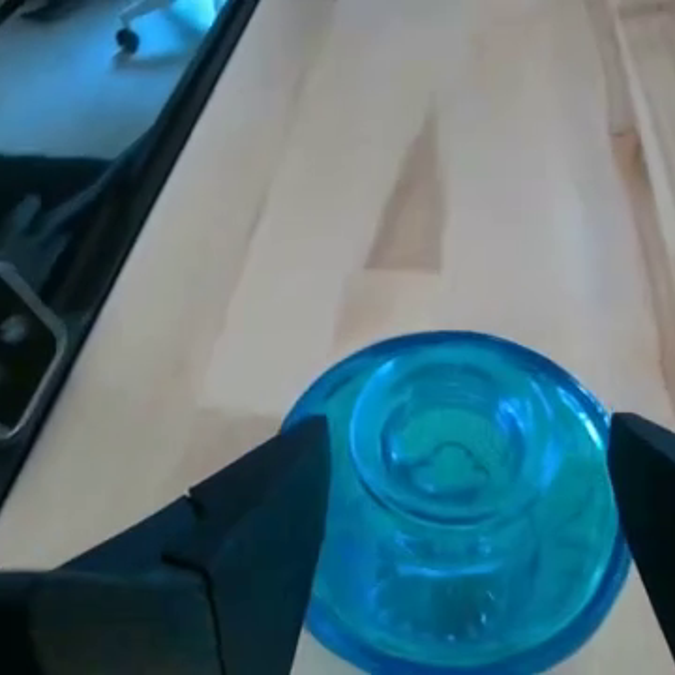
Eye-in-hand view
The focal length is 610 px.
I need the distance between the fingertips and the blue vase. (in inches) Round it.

About 1 inch from the blue vase.

